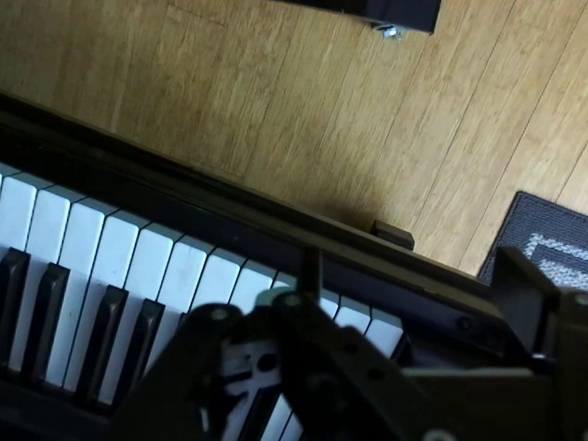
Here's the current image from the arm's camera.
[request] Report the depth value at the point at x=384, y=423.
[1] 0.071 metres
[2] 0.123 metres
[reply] [1] 0.071 metres
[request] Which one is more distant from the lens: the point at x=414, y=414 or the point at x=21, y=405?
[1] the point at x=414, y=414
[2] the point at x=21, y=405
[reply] [2] the point at x=21, y=405
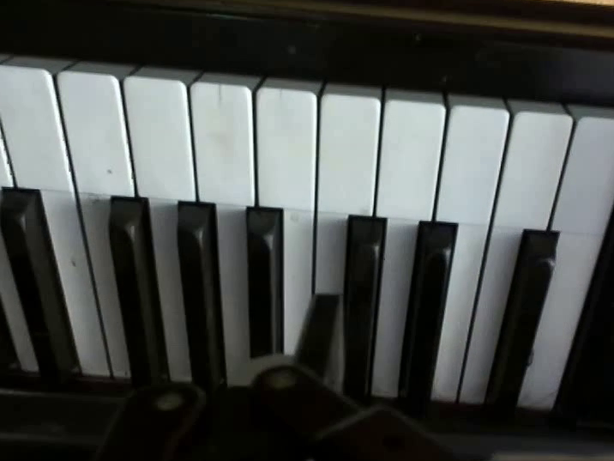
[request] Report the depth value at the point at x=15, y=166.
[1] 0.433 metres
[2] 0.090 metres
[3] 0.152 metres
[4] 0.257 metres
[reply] [4] 0.257 metres
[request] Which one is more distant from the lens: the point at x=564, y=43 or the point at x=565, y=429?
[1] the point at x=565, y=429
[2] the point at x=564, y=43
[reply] [1] the point at x=565, y=429
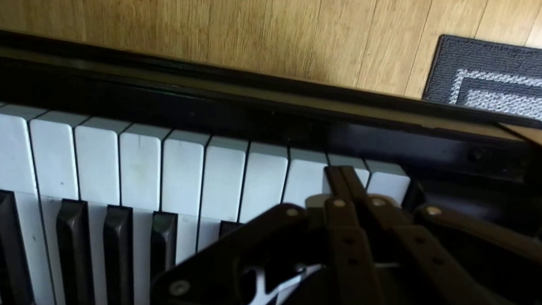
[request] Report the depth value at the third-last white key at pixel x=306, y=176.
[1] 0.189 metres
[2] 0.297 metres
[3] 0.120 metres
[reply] [1] 0.189 metres
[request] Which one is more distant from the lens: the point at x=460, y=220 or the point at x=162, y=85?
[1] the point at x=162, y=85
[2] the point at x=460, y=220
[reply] [1] the point at x=162, y=85
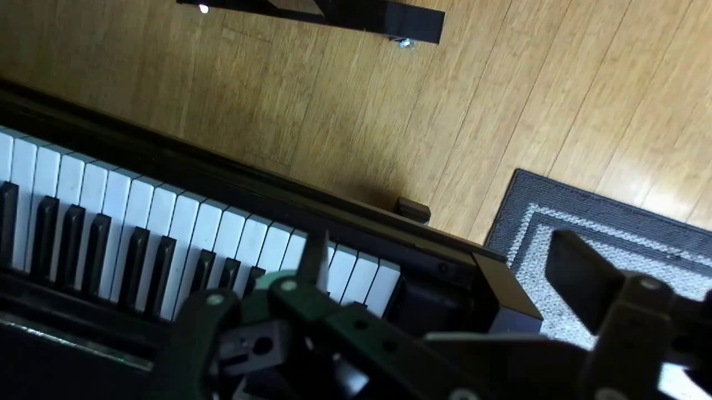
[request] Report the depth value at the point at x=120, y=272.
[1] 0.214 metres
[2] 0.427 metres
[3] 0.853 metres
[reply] [2] 0.427 metres
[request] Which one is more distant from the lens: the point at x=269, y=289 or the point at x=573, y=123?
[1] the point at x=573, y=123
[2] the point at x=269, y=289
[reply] [1] the point at x=573, y=123
